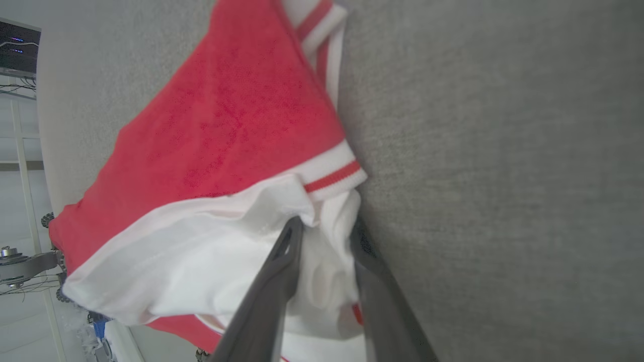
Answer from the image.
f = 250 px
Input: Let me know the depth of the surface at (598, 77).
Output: 1.9 in, roughly.
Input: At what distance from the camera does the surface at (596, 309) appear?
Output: About 2.1 in from the camera.
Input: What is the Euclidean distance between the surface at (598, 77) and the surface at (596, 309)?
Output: approx 2.0 in
